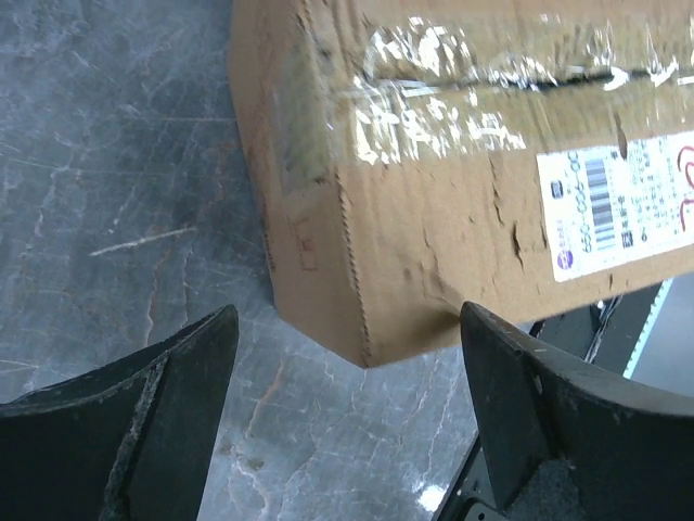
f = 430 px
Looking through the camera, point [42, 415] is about 6.1cm away.
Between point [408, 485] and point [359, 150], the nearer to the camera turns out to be point [359, 150].
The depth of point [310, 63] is 13.5cm.
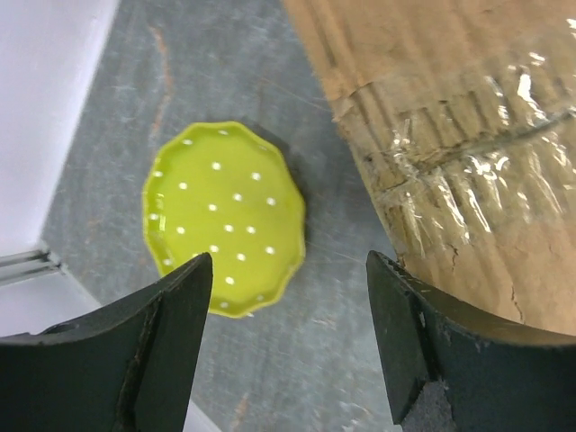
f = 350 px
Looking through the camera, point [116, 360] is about 7.0cm away.
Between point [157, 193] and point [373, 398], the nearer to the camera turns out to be point [373, 398].
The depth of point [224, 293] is 37.4cm.
